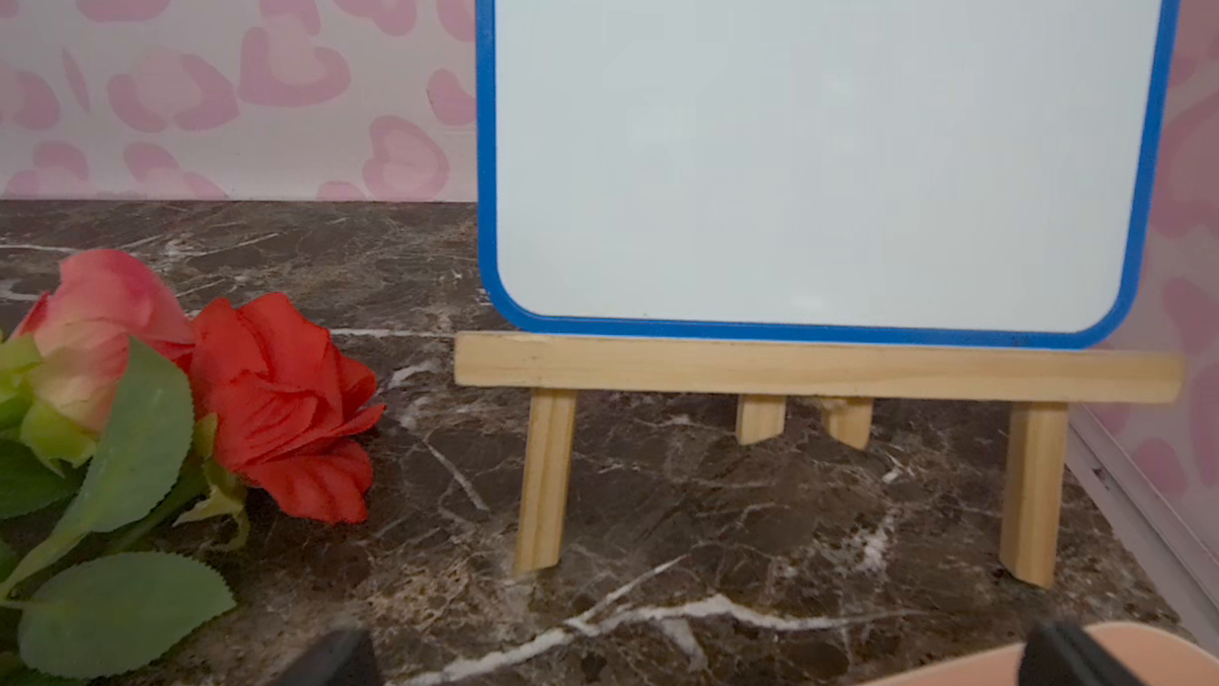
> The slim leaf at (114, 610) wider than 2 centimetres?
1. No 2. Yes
2. Yes
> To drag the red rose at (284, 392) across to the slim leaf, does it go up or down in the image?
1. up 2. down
2. down
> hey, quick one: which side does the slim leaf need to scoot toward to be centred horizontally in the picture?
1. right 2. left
1. right
